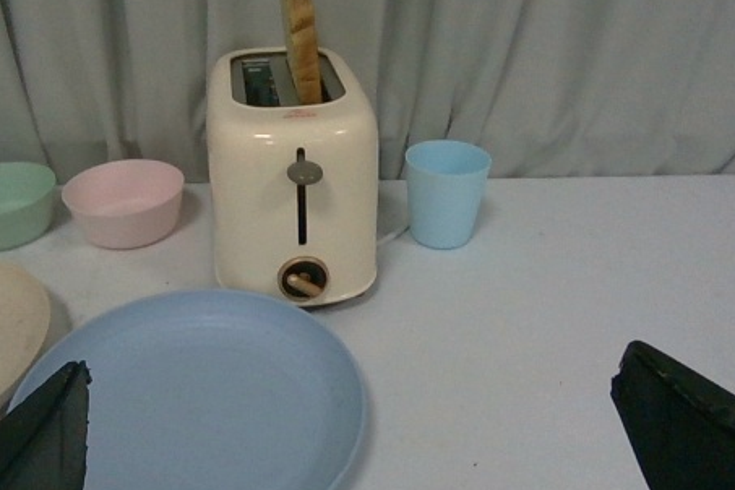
> What's the fingertip-to-target distance if the target is the blue plate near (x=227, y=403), in meters?
The straight-line distance between the gripper tips and the blue plate is 0.352m.
> distance gripper fingertips→the toaster, in meters?
The toaster sits 0.349m from the gripper's fingertips.
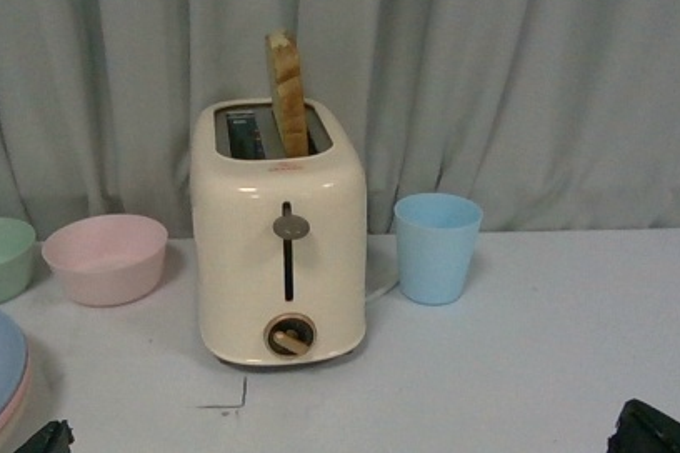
> What's the fingertip-to-target distance if the target is the toaster, in meters?
The straight-line distance between the gripper tips and the toaster is 0.342m.
